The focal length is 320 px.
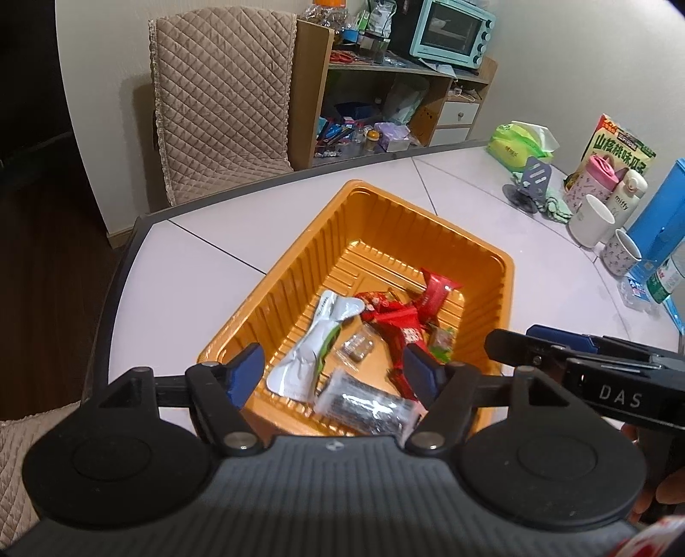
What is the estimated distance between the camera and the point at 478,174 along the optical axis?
0.590 metres

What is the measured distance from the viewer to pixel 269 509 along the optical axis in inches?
1.63

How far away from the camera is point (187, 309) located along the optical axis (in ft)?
0.983

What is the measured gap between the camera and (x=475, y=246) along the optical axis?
33.9 cm

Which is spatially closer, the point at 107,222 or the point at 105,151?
the point at 105,151

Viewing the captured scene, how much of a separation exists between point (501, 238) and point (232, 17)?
879 mm

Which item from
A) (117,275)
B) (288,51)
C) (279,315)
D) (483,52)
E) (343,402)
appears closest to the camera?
(343,402)

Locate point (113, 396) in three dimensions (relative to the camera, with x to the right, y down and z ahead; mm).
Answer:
(-63, 36, 70)

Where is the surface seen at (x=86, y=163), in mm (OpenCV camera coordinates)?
(-926, -399, 870)

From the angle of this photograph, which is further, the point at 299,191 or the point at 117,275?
the point at 299,191

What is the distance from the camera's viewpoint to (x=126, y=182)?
1046 mm

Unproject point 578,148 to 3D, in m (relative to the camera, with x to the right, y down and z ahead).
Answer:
(0.993, -0.501, 0.947)

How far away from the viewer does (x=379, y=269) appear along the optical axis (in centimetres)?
37.2

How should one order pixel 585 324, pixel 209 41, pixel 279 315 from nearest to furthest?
pixel 279 315 < pixel 585 324 < pixel 209 41

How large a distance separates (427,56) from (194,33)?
0.835 metres

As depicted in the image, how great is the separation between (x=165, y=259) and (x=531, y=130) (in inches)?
29.86

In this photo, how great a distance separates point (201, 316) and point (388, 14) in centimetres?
121.2

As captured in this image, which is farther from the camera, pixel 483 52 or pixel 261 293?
pixel 483 52

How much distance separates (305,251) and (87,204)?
1.690 metres

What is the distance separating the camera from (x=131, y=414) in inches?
2.38

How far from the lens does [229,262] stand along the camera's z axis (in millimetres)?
347

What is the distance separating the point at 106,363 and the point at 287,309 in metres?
0.192

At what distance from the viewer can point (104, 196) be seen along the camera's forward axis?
101.4 cm
